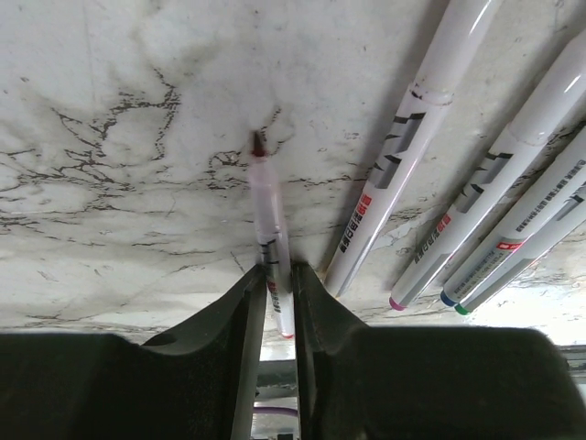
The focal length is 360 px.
checking depth order, point <4, 283> or point <266, 103> nearer the camera? -> point <266, 103>
checking depth order, point <398, 394> or point <114, 76> nearer the camera? -> point <398, 394>
checking depth order, point <322, 214> or point <347, 123> nearer the camera? -> point <347, 123>
How far is point <347, 104> from me, looking through this camera? Give it in centimetres. -> 8.4 centimetres
